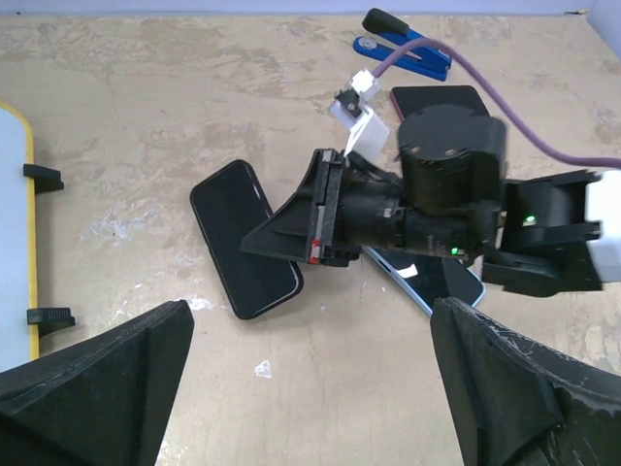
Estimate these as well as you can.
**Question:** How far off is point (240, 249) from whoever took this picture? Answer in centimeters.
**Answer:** Approximately 41.7 cm.

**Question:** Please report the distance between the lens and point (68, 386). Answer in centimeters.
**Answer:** Estimated at 8.1 cm.

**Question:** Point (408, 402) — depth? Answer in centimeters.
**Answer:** Close to 39.3 cm.

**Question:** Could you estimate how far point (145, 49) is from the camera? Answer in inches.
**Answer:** Somewhere near 22.6 in.

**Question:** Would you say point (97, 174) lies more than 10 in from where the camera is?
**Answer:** yes

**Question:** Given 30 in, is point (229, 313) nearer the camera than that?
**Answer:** yes

